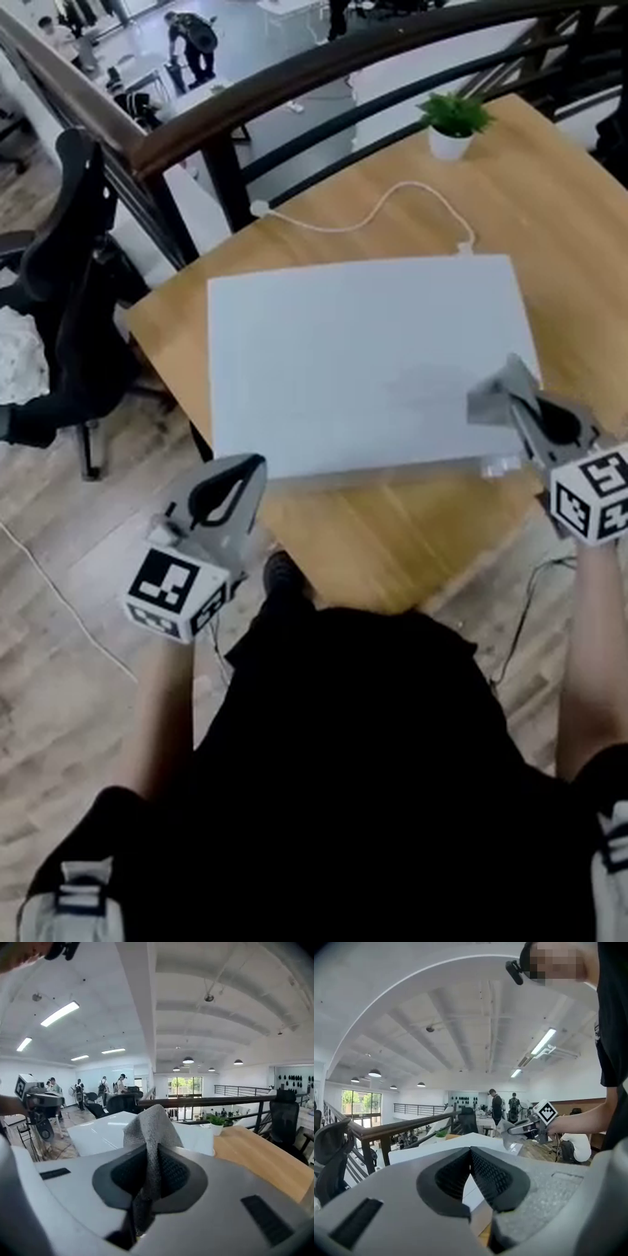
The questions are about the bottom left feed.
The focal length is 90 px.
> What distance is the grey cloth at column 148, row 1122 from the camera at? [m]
0.11m.
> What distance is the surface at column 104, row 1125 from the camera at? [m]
0.34m.
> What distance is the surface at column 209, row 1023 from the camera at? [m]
2.98m.
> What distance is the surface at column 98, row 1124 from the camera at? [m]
0.35m.
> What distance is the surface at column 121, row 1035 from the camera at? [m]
3.83m.
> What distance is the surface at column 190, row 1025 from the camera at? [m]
3.28m.
